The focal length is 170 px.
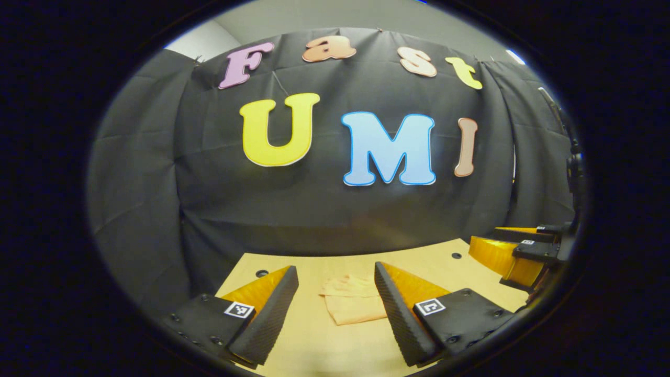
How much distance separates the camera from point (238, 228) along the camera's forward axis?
69.5 centimetres

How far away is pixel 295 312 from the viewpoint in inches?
15.87

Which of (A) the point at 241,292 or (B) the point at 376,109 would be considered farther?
(B) the point at 376,109

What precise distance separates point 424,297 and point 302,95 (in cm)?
80.6

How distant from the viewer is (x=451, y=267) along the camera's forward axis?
556 millimetres

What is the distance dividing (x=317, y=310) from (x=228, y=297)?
506 millimetres

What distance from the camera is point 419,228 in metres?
0.755

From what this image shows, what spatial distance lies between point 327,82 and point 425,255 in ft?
3.467

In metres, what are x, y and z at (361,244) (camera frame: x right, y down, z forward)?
(0.128, 0.287, 0.753)

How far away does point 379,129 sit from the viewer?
645 millimetres

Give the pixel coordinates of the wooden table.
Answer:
(314, 345)

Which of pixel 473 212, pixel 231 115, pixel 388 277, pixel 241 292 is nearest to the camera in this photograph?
pixel 241 292

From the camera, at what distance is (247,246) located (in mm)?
715

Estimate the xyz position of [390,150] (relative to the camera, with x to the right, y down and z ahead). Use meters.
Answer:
(0.234, -0.198, 0.657)

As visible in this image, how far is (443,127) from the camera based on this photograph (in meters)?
0.659

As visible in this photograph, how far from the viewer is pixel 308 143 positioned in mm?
658

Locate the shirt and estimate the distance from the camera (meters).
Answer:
[352,301], 0.463 meters

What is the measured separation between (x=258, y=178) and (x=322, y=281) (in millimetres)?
554

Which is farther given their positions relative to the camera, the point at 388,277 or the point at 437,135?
the point at 437,135
